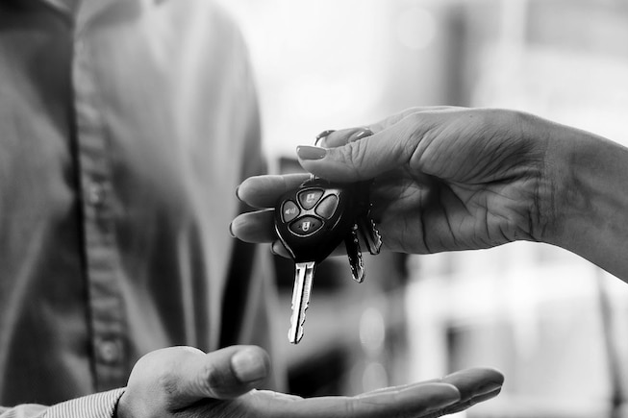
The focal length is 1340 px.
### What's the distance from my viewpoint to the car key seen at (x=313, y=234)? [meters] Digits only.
0.690

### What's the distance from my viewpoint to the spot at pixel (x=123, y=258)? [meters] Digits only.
0.815

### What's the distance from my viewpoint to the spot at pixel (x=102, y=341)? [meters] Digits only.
0.791

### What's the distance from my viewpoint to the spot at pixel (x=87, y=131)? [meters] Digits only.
0.816

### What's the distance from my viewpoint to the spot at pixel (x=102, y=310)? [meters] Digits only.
0.793

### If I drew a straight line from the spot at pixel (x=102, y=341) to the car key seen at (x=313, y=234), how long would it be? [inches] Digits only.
6.8

